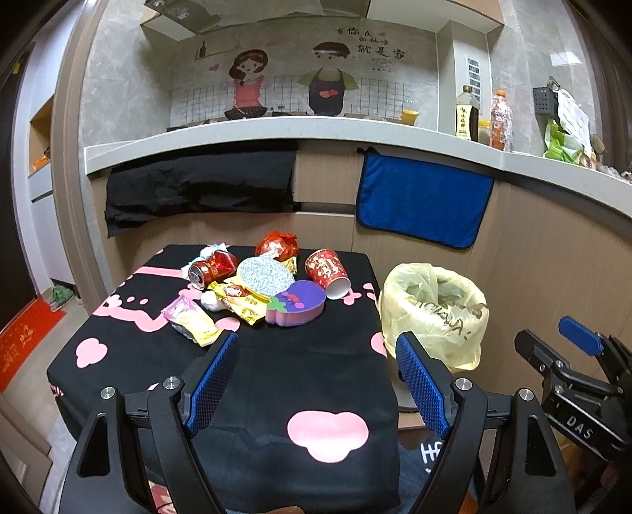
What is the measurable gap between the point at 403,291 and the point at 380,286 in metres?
0.24

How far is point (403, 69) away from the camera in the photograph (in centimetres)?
81.2

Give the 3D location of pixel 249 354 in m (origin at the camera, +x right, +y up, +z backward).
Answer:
(-0.096, -0.126, -0.324)

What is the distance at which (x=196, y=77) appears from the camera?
0.86m

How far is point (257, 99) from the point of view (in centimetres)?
93.3

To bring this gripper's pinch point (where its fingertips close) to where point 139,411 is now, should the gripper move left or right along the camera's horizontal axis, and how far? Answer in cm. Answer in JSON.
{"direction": "left", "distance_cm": 6.3}

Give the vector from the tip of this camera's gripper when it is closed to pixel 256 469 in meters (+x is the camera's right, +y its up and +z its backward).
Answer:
(-0.062, -0.173, -0.049)

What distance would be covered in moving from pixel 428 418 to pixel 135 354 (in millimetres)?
409

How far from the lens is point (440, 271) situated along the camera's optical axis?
1.767 ft

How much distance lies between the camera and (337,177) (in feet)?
1.83

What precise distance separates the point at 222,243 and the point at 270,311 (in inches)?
13.07

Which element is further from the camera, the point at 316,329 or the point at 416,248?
the point at 416,248

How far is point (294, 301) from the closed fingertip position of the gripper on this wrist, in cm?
25.5

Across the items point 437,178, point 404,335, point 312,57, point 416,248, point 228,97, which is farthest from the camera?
point 228,97

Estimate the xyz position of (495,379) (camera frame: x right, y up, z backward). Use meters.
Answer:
(0.481, -0.303, -0.470)

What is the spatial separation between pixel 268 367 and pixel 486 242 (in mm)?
666

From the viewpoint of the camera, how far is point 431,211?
569mm

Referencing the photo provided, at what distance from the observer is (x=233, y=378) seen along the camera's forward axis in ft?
0.93

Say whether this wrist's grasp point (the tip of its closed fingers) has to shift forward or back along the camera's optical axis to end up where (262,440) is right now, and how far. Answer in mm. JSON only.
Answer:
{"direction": "forward", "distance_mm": 81}

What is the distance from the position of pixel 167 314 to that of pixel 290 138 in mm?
461

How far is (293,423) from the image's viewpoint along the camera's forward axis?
0.23 metres

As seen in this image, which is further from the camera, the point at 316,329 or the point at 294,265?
the point at 294,265

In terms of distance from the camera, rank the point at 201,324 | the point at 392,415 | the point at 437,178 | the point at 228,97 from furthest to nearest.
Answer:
the point at 228,97, the point at 437,178, the point at 201,324, the point at 392,415

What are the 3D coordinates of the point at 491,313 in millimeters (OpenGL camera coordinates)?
(498, -133, -555)

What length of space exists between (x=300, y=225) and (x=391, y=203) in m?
0.24

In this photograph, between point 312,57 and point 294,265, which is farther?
point 312,57

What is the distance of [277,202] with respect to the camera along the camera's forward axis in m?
0.58
